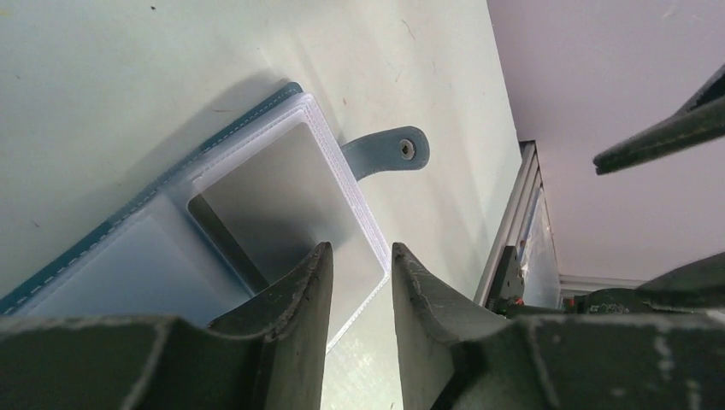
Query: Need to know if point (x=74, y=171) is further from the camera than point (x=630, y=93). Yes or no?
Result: No
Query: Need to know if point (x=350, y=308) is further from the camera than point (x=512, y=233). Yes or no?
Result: No
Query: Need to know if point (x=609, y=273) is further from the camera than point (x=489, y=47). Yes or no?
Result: Yes
